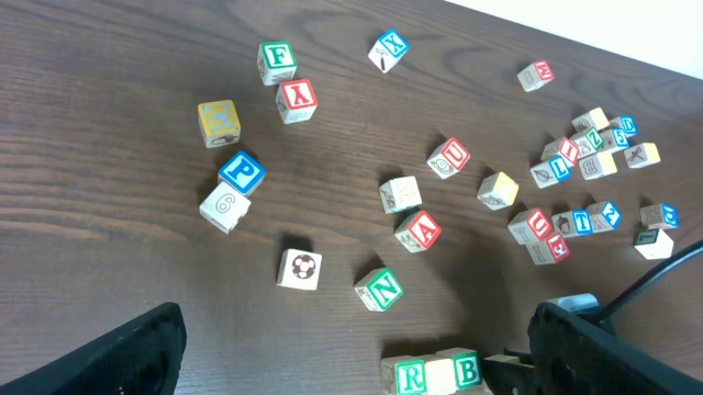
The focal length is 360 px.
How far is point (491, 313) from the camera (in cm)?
39.7
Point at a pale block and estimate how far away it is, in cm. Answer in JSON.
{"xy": [301, 262], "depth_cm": 30.5}
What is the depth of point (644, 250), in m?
0.506
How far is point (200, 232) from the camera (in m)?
0.310
